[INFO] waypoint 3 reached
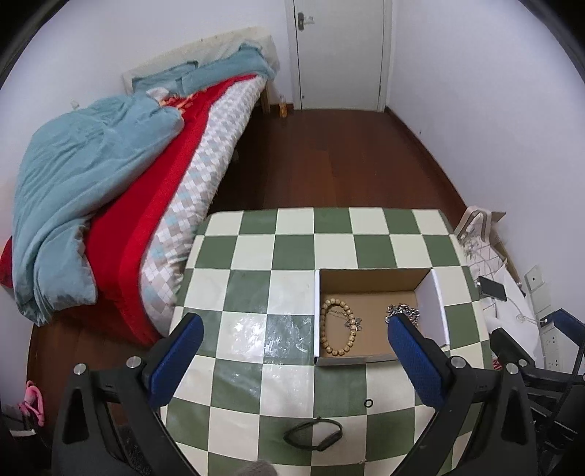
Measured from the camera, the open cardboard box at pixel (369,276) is 31.1 centimeters away.
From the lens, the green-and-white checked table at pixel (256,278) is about 38.0 centimeters away.
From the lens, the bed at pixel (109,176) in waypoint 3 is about 44.0 centimeters away.
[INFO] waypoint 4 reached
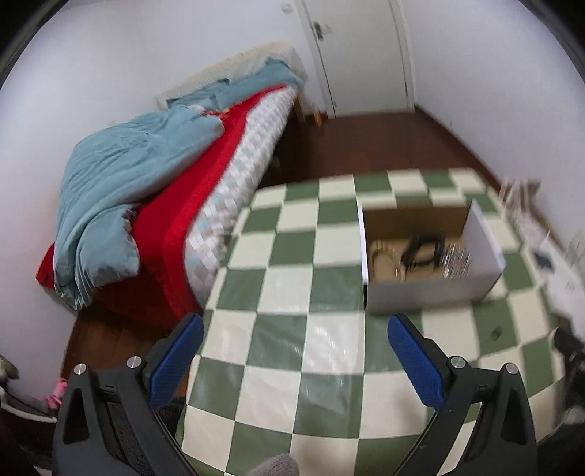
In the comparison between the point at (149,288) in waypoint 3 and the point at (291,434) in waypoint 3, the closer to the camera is the point at (291,434) in waypoint 3.
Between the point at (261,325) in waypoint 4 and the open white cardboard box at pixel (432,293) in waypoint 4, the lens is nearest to the open white cardboard box at pixel (432,293) in waypoint 4.
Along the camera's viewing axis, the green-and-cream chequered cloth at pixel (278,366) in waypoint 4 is 25.2 centimeters out.
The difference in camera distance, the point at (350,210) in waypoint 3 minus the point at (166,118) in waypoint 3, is -15.6 centimeters.
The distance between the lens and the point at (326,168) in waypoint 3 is 128.7 centimeters.
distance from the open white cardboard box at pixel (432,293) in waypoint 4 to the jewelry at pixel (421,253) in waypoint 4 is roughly 9.5 centimeters
